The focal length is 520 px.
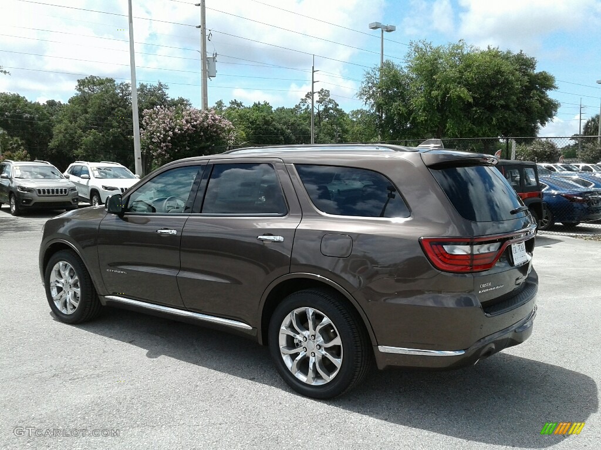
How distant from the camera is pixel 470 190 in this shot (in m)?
3.44

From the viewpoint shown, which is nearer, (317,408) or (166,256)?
(317,408)

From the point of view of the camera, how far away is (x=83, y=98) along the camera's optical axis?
214 feet

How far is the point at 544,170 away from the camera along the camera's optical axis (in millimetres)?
21562

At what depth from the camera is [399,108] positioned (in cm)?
2956

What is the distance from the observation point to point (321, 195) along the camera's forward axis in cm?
372

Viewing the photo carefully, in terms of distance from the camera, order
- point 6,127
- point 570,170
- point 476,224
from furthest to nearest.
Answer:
point 6,127
point 570,170
point 476,224

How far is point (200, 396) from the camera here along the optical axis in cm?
364

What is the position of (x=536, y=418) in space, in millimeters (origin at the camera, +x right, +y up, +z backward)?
(1532, -1261, -3367)

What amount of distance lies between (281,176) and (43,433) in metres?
2.31

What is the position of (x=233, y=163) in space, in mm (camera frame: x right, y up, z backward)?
(-551, 507, -4281)

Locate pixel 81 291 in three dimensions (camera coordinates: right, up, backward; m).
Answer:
(-2.18, -0.66, -5.14)

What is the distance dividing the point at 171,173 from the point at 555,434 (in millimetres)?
3587

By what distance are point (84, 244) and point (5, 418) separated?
202 centimetres

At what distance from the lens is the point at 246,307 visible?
12.9 ft

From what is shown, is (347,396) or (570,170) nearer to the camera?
(347,396)

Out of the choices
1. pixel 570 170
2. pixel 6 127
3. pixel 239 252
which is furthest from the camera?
pixel 6 127

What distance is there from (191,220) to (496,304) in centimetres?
243

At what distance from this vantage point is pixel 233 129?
74.3 ft

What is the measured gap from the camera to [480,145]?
19.8 metres

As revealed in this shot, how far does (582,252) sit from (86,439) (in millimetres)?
10097

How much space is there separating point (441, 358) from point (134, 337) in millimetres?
3025

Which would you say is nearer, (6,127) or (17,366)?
(17,366)
